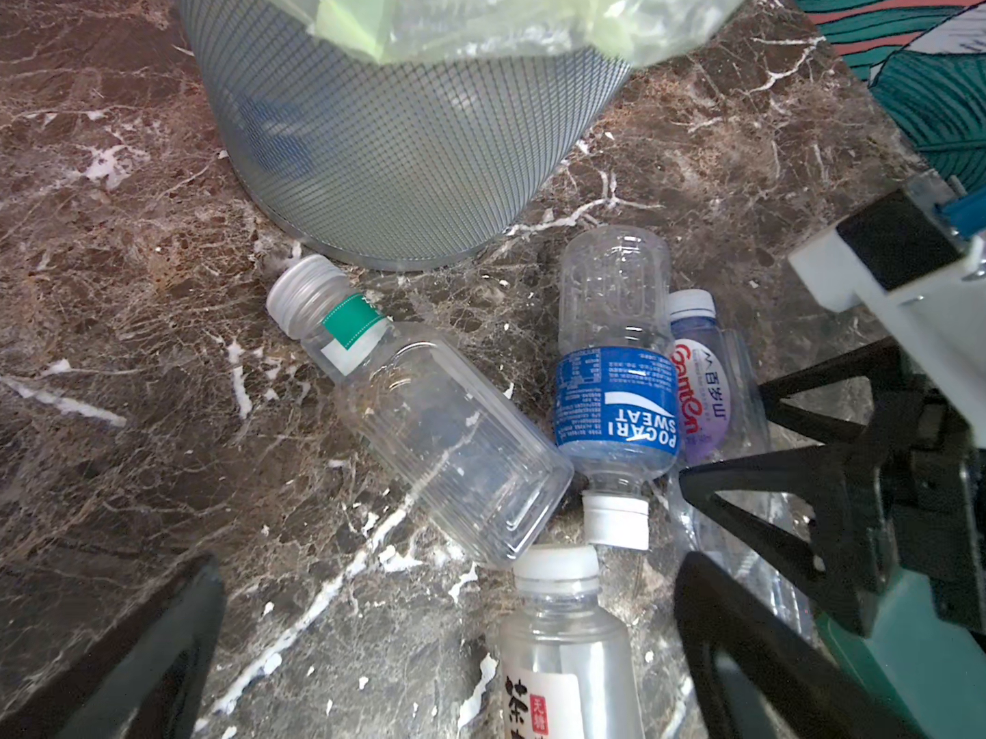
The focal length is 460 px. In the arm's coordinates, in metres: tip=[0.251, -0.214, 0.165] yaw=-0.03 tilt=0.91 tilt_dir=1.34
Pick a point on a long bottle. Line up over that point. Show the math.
Long bottle: pixel (479, 463)
Spot straight below the gripper: (363, 555)
Gap right in the picture ≈ 0.041 m
Gap up in the picture ≈ 0.034 m
Picture right, in the arm's axes = (cos(yaw), sin(yaw)) = (cos(-0.03), sin(-0.03)) = (1.000, -0.030)
Picture up, in the arm's axes = (-sin(yaw), cos(yaw)) = (0.030, 1.000)
Move = gap right × picture right + gap up × picture up = 0.041 × (1.000, -0.030) + 0.034 × (0.030, 1.000) = (0.042, 0.033) m
Goal = tip + move = (0.251, -0.214) + (0.042, 0.033) = (0.293, -0.181) m
Distance to move = √(0.042² + 0.033²) = 0.053 m
Already lined up (within 0.02 m)? 0.053 ≥ 0.02, so no
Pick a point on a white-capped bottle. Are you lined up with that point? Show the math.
White-capped bottle: pixel (565, 680)
Spot straight below the gripper: (363, 555)
Gap right in the picture ≈ 0.076 m
Gap up in the picture ≈ -0.043 m
Picture right, in the arm's axes = (cos(yaw), sin(yaw)) = (cos(-0.03), sin(-0.03)) = (1.000, -0.030)
Picture up, in the arm's axes = (-sin(yaw), cos(yaw)) = (0.030, 1.000)
Move = gap right × picture right + gap up × picture up = 0.076 × (1.000, -0.030) + (-0.043) × (0.030, 1.000) = (0.075, -0.045) m
Goal = tip + move = (0.251, -0.214) + (0.075, -0.045) = (0.326, -0.259) m
Distance to move = √(0.075² + (-0.045)²) = 0.087 m
Lined up (within 0.02 m)? 0.087 ≥ 0.02, so no
